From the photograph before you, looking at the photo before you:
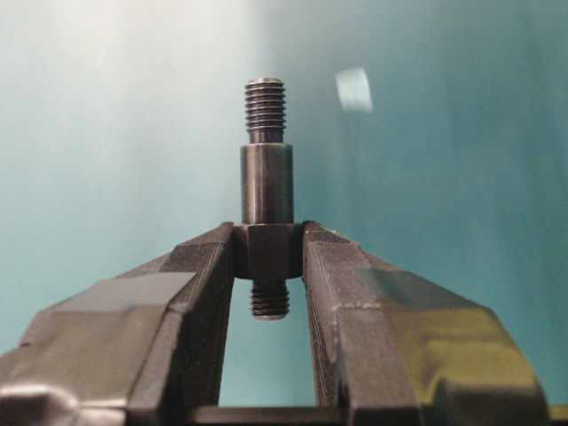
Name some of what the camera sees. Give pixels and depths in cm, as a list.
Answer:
- shaft [267, 190]: 15.7 cm

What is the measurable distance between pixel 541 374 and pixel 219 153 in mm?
137

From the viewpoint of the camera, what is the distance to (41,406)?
63 millimetres

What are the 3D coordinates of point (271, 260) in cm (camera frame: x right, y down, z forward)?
(-0.2, 1.0, 15.4)

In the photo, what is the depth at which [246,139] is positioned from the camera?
0.729ft

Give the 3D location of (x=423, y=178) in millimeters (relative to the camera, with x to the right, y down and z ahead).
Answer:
(52, -15, 210)

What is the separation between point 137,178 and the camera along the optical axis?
0.224m

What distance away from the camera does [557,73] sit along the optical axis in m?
0.214

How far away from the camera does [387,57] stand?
0.731 feet

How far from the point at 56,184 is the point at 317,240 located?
0.441ft

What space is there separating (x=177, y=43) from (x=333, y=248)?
5.70 inches

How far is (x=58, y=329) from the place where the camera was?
0.076m

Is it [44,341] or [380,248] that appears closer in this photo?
[44,341]

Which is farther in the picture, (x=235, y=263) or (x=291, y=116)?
(x=291, y=116)

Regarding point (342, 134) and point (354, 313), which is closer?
point (354, 313)

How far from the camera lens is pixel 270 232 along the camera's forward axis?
0.506ft

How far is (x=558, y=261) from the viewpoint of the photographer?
198 mm

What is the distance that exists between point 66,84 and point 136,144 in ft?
0.137
